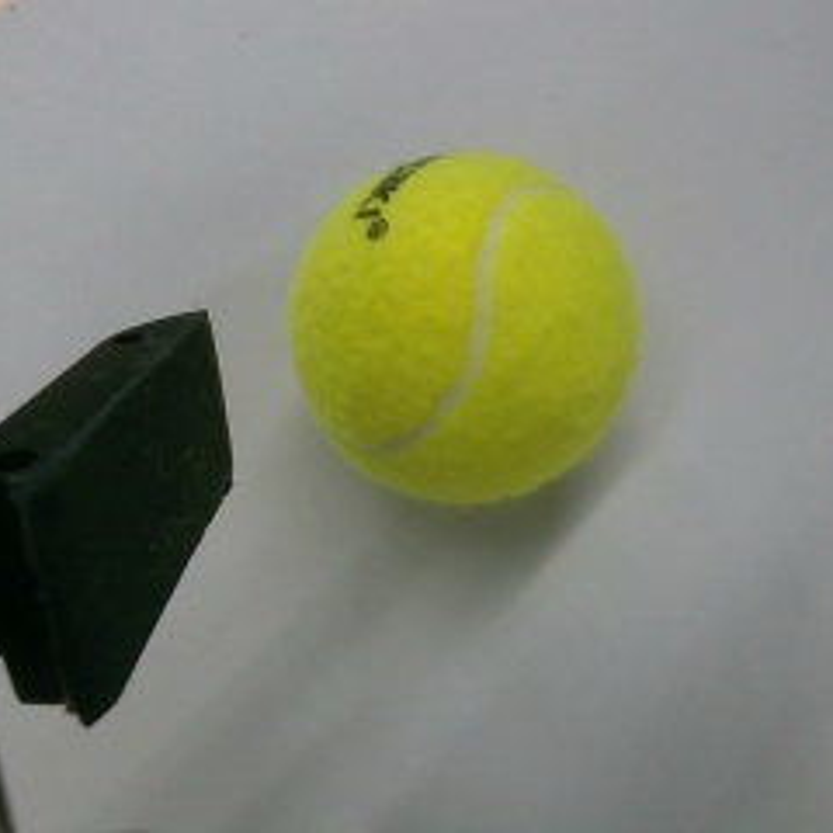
Is the breadth of the fuzzy yellow-green tennis ball smaller than 1.3 inches?
A. No B. Yes
Answer: A. No
Guess how far the fuzzy yellow-green tennis ball is from the lens.
A. 5 inches B. 9 inches
Answer: A. 5 inches
